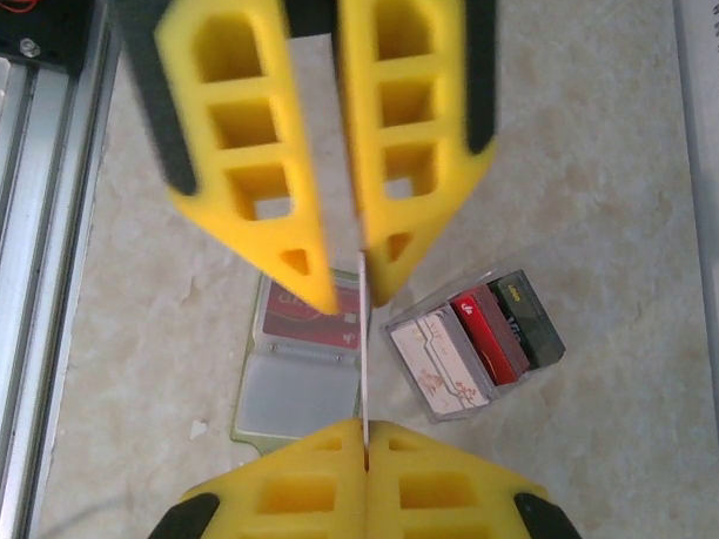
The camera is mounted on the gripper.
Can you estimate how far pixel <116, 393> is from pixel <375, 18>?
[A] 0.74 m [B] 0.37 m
[B] 0.37 m
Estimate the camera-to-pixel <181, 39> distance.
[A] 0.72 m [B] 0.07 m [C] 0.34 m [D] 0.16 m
[B] 0.07 m
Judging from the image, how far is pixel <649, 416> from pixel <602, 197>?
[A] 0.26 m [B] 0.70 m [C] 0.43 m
[A] 0.26 m
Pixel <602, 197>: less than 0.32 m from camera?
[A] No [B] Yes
[A] No
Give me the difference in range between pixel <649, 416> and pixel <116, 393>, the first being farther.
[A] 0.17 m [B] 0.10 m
[A] 0.17 m
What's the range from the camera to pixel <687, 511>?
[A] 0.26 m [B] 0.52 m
[B] 0.52 m
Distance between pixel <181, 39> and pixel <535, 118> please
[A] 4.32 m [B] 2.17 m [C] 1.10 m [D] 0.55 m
[D] 0.55 m
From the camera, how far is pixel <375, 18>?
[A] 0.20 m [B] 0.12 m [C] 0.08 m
[C] 0.08 m
